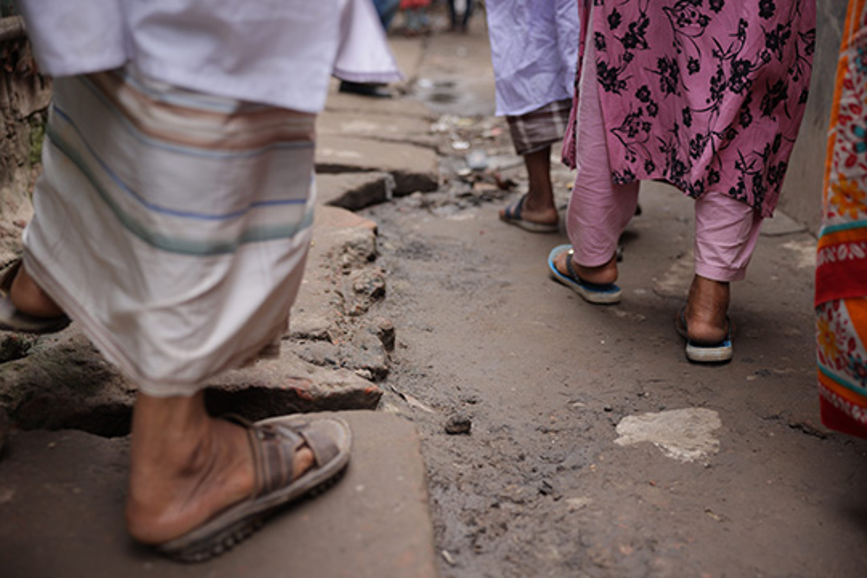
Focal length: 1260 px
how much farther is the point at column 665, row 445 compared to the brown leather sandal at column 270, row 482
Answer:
Close to 0.35 metres.
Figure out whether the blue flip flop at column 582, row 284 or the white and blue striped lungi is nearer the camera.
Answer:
The white and blue striped lungi, it seems.
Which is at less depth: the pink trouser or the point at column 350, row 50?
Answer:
Looks like the point at column 350, row 50.
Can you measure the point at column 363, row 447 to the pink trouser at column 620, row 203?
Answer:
0.80 metres
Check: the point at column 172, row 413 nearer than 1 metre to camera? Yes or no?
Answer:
No.
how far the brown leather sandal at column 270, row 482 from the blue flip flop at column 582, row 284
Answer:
The distance is about 1.02 metres.
